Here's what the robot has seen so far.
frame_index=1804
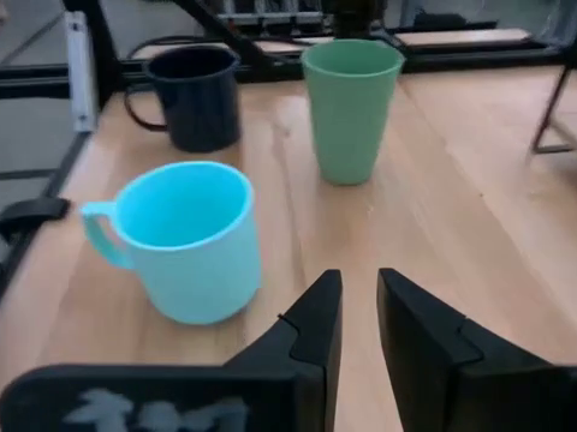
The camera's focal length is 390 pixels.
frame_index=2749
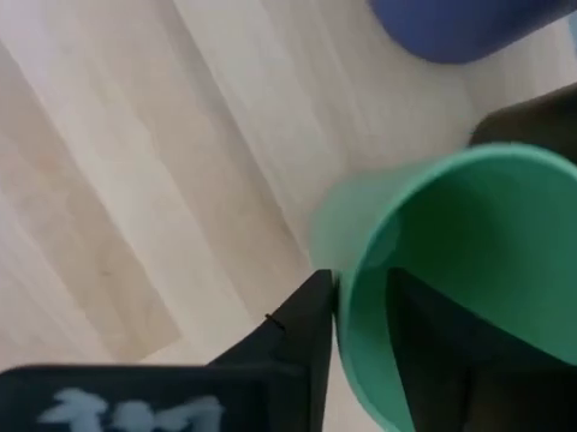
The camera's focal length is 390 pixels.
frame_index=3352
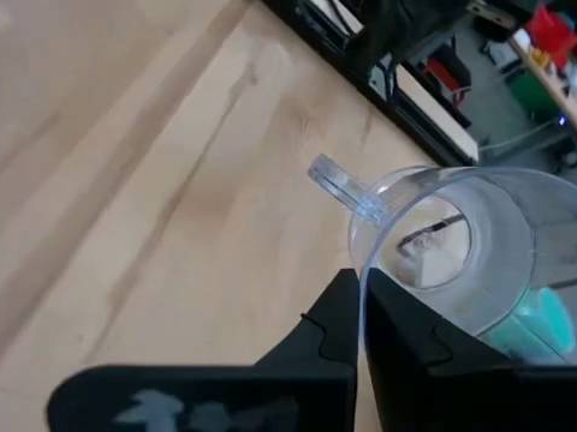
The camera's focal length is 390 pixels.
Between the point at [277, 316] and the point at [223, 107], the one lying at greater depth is the point at [223, 107].
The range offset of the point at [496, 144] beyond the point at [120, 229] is 277.8 centimeters.
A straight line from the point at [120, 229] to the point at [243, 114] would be 20.2 centimeters long.
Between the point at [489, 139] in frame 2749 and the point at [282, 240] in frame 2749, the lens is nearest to the point at [489, 139] in frame 2749.
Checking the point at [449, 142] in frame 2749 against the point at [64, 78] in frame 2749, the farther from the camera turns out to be the point at [64, 78] in frame 2749.
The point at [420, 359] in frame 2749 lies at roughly 7.6 centimeters from the camera.
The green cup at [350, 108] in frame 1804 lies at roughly 32.5 centimeters from the camera.
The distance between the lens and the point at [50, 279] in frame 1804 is 32.6 centimeters.
